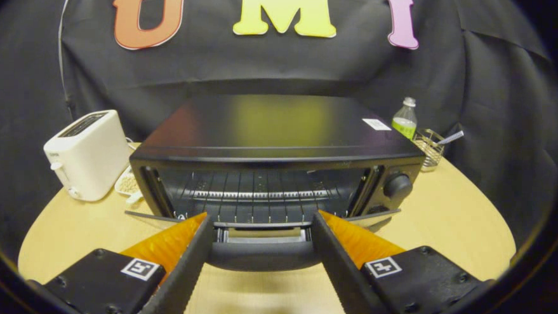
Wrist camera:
How far off is pixel (269, 135) from whoever took this picture? (in cm)
21.4 centimeters
Compute the depth of pixel (399, 256) in camera coordinates. (in cm)
7.2 centimeters
Pixel (129, 207) — depth? (in cm)
30.9 centimeters
